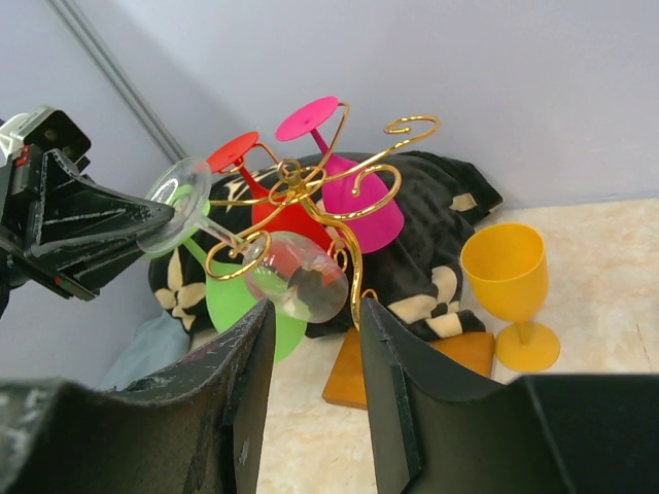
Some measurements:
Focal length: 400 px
The scene depth at point (541, 228) is 629 mm.
The scene depth at point (322, 410) is 556 mm.
Point (456, 300) lies at roughly 568 mm from the camera.
